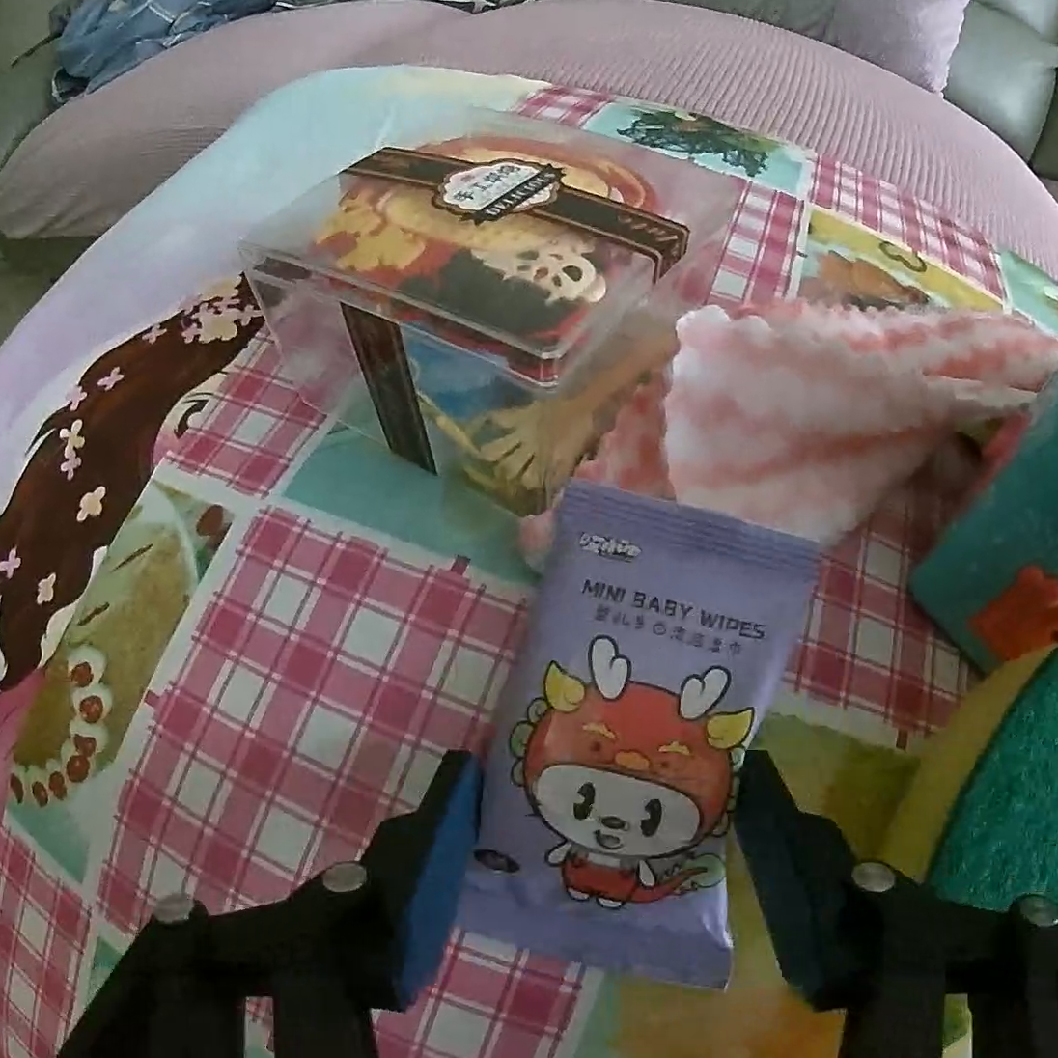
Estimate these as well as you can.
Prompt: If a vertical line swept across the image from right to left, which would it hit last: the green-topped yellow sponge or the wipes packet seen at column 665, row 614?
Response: The wipes packet.

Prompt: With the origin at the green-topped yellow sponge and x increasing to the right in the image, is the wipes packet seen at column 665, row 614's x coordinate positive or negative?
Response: Negative.

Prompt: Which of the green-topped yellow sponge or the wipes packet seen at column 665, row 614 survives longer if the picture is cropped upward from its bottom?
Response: The wipes packet.

